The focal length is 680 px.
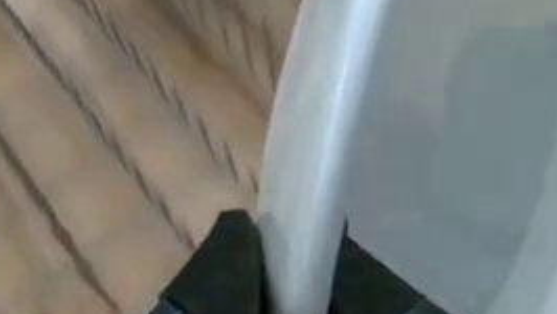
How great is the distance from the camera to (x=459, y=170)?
16.1 centimetres

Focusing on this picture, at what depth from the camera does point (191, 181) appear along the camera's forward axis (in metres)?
0.57

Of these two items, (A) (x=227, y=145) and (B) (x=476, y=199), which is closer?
(B) (x=476, y=199)

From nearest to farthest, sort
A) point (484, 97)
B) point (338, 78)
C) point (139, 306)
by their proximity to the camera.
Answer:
point (338, 78) < point (484, 97) < point (139, 306)

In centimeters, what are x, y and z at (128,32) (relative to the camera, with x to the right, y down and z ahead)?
(-14.7, -12.2, 65.2)

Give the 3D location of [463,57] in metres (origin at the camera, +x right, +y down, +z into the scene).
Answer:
(0.040, -0.022, 0.153)

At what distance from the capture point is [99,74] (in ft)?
2.07

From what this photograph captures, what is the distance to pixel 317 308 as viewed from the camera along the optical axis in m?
0.08

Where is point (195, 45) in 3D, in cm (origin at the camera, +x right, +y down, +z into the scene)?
(-7.9, -10.6, 63.7)

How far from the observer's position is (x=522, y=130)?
0.17 metres

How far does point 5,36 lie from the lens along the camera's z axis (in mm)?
664

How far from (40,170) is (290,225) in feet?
1.78

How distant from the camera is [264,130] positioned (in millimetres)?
584

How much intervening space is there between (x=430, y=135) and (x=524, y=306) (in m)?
0.06

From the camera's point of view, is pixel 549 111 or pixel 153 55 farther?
pixel 153 55

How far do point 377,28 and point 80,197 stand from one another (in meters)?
0.52

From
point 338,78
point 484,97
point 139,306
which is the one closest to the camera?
point 338,78

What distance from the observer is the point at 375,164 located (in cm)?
14.1

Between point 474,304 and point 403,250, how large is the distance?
0.03 metres

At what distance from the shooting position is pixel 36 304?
1.721ft

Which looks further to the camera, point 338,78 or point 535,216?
point 535,216

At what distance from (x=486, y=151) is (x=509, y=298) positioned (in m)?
0.04

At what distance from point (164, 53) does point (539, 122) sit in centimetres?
49.9
